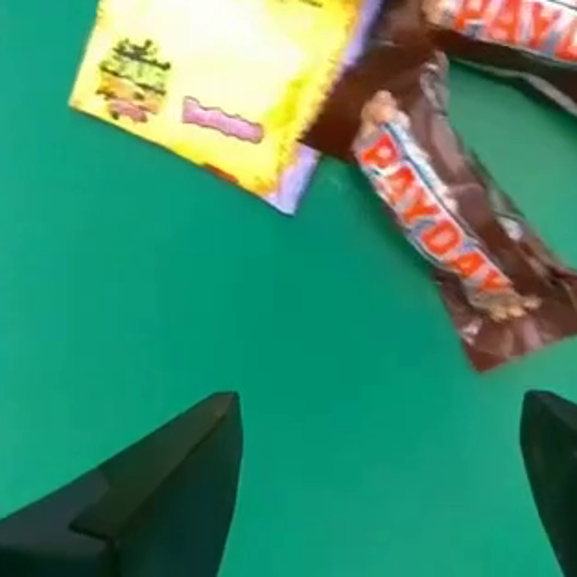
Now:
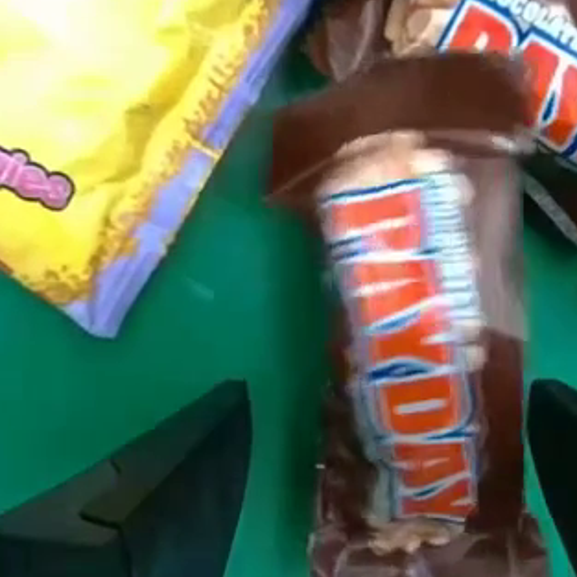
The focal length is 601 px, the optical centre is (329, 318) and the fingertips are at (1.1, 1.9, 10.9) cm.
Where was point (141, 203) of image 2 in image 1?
[299, 135]
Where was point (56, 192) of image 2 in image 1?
[255, 134]
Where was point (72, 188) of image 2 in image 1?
[263, 130]
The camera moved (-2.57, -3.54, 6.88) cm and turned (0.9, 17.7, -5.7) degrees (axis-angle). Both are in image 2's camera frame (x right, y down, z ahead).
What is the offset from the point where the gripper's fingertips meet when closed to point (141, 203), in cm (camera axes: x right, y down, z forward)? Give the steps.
Same point in image 1: (299, 135)
Lens distortion: small
Without the rotation = (299, 135) rotated by (-0.9, -17.7, 5.7) degrees = (124, 123)
Shift in y = 123 - 203 = -80 px
Pixels from centre = 123 - 318 = -195 px
Depth = (focal length * move down - pixels from centre * move ahead) / shift = (601 * (-3.54) - (-195) * 6.88) / (-80) = (-2127.54 - (-1341.6)) / (-80) = -785.94 / (-80) = 9.8 cm
Right of the camera = (x - centre x) * depth / focal length = (141 - 329) * 9.8 / 601 = -3.1 cm
Down from the camera = (y - centre y) * depth / focal length = (203 - 318) * 9.8 / 601 = -1.9 cm
Offset = (right, down, depth) - fingertips = (-3.1, -1.9, 9.8) - (1.1, 1.9, 10.9) = (-4.2, -3.8, -1.1) cm
Between the fingers? no
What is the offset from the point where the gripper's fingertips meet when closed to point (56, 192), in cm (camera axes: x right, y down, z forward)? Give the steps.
Same point in image 1: (255, 134)
Lens distortion: small
Without the rotation = (255, 134) rotated by (-0.9, -17.7, 5.7) degrees = (74, 112)
Shift in y = 112 - 192 = -80 px
Pixels from centre = 112 - 318 = -206 px
Depth = (focal length * move down - pixels from centre * move ahead) / shift = (601 * (-3.54) - (-206) * 6.88) / (-80) = (-2127.54 - (-1417.28)) / (-80) = -710.26 / (-80) = 8.9 cm
Right of the camera = (x - centre x) * depth / focal length = (56 - 329) * 8.9 / 601 = -4.0 cm
Down from the camera = (y - centre y) * depth / focal length = (192 - 318) * 8.9 / 601 = -1.9 cm
Offset = (right, down, depth) - fingertips = (-4.0, -1.9, 8.9) - (1.1, 1.9, 10.9) = (-5.1, -3.8, -2.0) cm
Between the fingers? no
